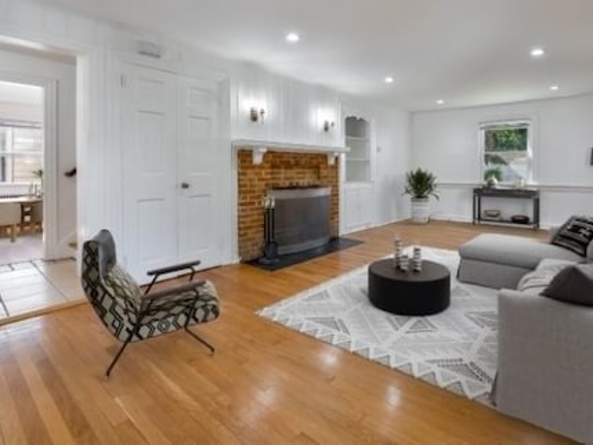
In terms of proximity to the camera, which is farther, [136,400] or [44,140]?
[44,140]

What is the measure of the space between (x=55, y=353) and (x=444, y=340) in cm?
258

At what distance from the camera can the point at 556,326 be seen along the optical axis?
1.57 m

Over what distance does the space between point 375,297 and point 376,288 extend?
3.7 inches

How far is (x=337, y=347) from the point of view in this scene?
262 centimetres

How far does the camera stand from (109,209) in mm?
4026

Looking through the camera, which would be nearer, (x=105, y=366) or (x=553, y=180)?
(x=105, y=366)

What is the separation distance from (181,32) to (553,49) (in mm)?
3995

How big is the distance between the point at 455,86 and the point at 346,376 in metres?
5.30

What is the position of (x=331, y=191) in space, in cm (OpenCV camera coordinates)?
(61, -52, 648)

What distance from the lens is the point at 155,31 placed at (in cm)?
406

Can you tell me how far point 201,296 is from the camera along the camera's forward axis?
8.76 ft

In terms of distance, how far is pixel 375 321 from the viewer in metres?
2.98

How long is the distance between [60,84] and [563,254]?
6160mm

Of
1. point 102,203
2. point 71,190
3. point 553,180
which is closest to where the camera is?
point 102,203

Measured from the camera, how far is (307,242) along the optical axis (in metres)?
5.71

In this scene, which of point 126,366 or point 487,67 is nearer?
point 126,366

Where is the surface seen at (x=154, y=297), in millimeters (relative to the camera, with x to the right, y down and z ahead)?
(-849, 462, 2530)

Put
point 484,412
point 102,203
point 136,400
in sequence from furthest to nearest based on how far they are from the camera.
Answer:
point 102,203 → point 136,400 → point 484,412

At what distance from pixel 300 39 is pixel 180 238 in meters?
2.53

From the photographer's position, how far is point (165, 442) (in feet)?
5.99

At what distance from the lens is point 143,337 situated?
2485 mm

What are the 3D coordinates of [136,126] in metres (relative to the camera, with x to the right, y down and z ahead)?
(-1.55, -0.96, 4.13)
